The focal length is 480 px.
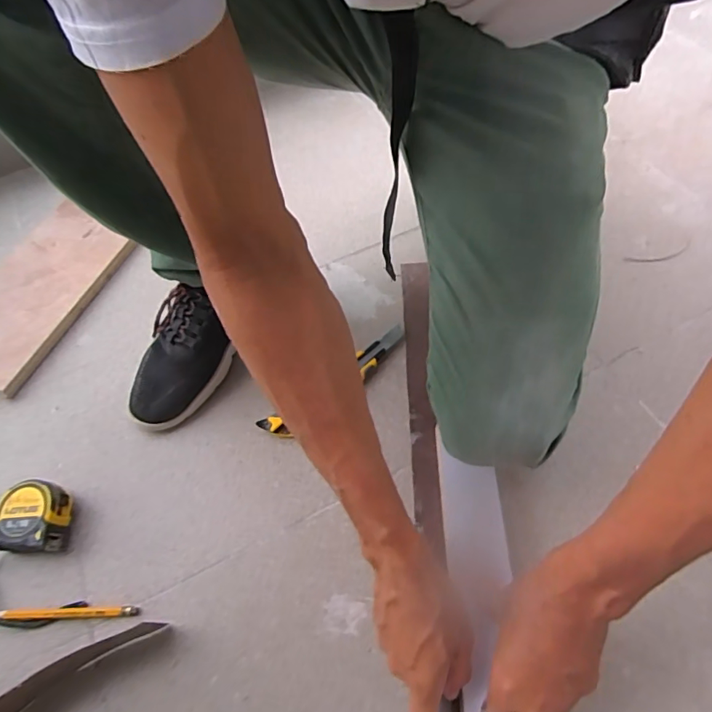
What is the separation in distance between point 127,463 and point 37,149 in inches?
12.81

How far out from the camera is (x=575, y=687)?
0.32m

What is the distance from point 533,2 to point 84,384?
1.925 feet

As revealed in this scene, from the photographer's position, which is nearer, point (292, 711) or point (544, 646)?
point (544, 646)

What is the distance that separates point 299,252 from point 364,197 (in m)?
0.46

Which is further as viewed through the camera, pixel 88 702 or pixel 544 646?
pixel 88 702

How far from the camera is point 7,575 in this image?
1.572ft

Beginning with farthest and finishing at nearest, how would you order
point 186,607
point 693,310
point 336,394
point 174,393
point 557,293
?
point 693,310 → point 174,393 → point 186,607 → point 557,293 → point 336,394

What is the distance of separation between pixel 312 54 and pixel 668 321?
0.50 meters

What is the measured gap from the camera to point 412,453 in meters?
0.51

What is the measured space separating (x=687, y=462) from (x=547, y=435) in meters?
0.17

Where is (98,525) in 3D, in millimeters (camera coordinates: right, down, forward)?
(-268, 177, 490)

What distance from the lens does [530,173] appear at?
38.2 cm

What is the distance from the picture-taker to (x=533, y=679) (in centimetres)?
32.4

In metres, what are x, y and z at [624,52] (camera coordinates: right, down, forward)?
(0.233, -0.264, 0.425)

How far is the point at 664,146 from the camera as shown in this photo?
2.499 ft

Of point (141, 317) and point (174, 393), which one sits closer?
point (174, 393)

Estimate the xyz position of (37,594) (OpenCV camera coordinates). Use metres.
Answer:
(-0.317, 0.237, 0.467)

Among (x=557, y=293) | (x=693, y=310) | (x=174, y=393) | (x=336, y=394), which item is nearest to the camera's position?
(x=336, y=394)

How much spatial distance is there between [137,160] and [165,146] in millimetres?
183

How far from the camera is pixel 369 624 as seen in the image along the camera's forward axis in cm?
42.3

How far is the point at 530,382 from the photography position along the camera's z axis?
388 mm

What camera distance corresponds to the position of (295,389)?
0.31 meters
